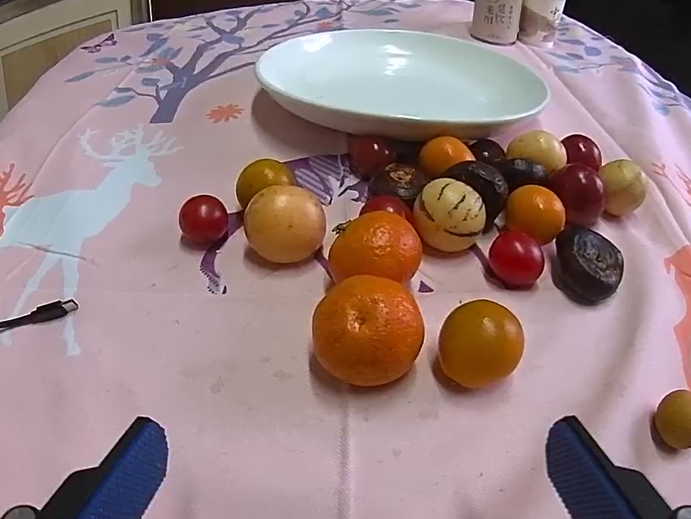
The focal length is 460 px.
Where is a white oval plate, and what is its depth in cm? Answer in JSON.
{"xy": [360, 82], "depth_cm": 40.6}
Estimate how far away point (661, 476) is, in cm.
16.5
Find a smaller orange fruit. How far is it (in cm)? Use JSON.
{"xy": [534, 211], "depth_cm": 25.2}
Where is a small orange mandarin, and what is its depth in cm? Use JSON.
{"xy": [368, 325], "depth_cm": 18.0}
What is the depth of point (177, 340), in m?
0.216
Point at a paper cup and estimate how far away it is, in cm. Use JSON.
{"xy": [542, 7], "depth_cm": 50.4}
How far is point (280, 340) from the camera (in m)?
0.219
